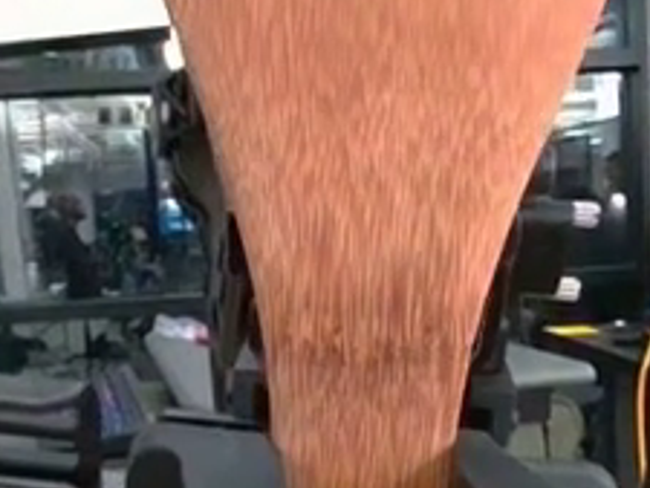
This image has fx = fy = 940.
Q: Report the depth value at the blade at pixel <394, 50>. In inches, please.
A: 3.8 in or so.
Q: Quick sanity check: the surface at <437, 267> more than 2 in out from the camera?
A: Yes.
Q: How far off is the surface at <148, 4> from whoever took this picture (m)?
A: 3.379 m, roughly.
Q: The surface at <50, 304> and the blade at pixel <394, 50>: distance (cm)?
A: Somewhere around 352.9 cm.
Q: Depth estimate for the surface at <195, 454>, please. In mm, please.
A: About 169 mm from the camera.
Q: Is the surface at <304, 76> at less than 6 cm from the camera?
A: No.
